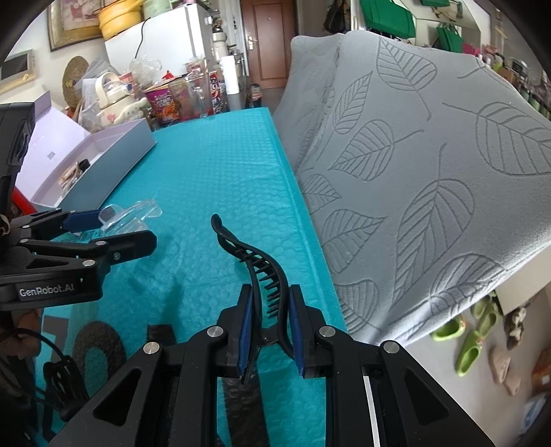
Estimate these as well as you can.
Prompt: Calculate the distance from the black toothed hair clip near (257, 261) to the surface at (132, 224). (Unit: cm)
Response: The distance is about 11.4 centimeters.

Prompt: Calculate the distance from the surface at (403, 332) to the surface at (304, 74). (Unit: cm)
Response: The distance is about 76.4 centimeters.

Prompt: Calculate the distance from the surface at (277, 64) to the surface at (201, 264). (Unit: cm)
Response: The distance is about 395.4 centimeters.

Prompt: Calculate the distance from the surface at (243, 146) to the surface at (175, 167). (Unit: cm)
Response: The distance is about 9.8 centimeters.

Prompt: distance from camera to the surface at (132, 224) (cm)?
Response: 15.1 centimeters or so.

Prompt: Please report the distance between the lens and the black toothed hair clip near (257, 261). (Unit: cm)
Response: 12.4 centimeters, roughly.

